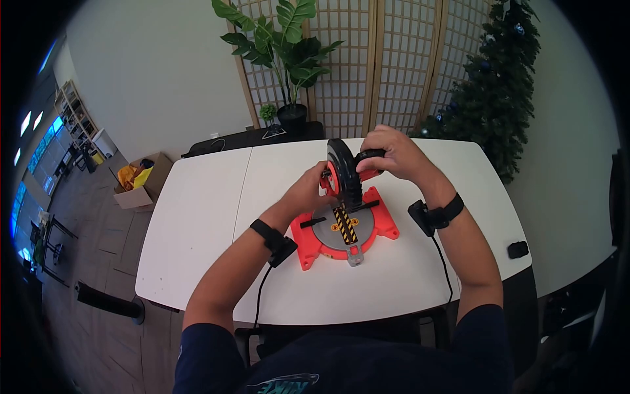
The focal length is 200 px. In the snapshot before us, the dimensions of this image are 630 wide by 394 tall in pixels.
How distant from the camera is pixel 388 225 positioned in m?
0.48

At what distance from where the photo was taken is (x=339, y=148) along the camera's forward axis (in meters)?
0.34

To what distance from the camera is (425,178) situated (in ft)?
0.92

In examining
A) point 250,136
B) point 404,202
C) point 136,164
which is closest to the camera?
point 404,202

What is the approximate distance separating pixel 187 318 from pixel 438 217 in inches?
17.13

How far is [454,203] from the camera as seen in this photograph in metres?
0.28

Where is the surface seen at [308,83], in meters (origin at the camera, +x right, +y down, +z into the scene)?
(-0.060, -0.664, 1.007)

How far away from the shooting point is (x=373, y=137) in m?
0.29

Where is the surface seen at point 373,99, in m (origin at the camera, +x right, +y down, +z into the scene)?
(0.355, -0.658, 1.160)

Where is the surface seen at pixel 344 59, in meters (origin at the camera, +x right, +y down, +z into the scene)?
(0.144, -0.813, 0.951)

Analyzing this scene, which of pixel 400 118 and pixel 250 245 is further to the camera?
pixel 400 118

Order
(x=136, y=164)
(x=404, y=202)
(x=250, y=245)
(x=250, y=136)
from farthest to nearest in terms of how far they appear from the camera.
(x=136, y=164)
(x=250, y=136)
(x=404, y=202)
(x=250, y=245)

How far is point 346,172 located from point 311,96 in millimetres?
1050

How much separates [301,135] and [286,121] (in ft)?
0.44

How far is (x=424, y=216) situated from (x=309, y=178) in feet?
0.79

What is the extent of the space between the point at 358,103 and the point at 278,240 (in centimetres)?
114.6

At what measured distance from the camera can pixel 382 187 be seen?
0.58 metres

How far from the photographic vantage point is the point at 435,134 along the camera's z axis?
1026 millimetres

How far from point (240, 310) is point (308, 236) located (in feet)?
0.83

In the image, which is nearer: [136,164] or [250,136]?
[250,136]

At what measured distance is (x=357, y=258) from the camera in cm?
44.2

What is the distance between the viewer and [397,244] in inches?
19.44
